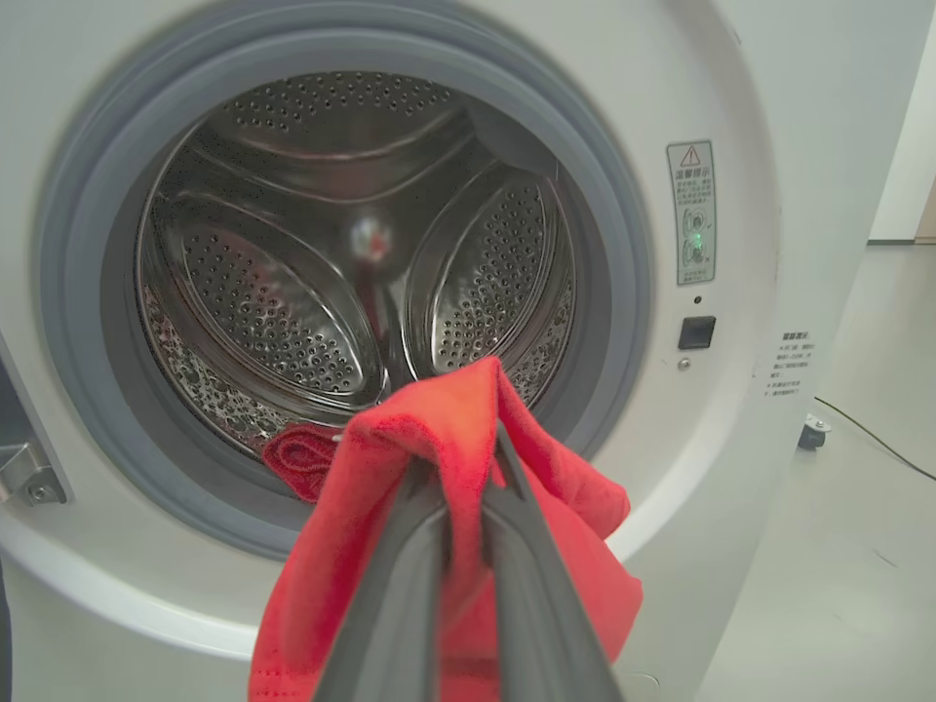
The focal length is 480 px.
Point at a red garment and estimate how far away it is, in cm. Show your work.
Location: (298, 451)
Edge pixels: (287, 485), (307, 425)
Apparent size = √((307 − 287)² + (485 − 425)²) = 63 px
Actual size ≈ 4.3 cm
Distance from the camera = focal length × actual size ÷ apparent size = 480 × 4.3 ÷ 63 = 32.8 cm
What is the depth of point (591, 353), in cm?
29.1
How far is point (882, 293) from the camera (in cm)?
184.8
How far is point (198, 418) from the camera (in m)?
0.309
